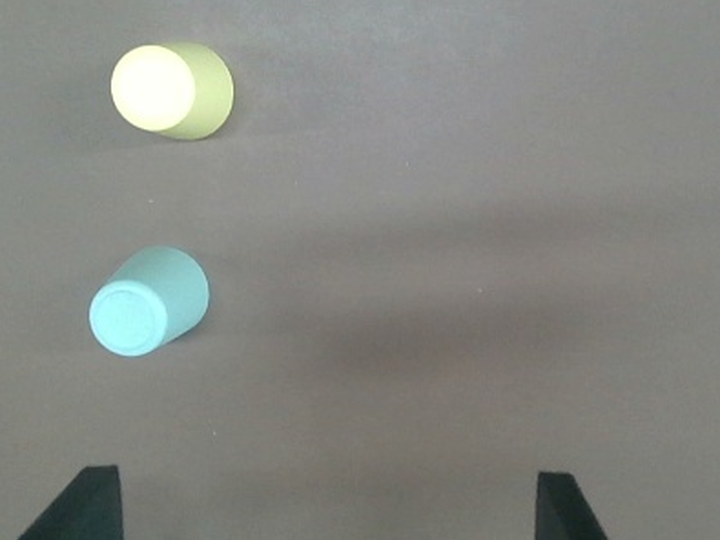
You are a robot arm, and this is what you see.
Question: Are the gripper fingertips closer than 500 millimetres to the light blue cup seen at [152, 301]?
Answer: yep

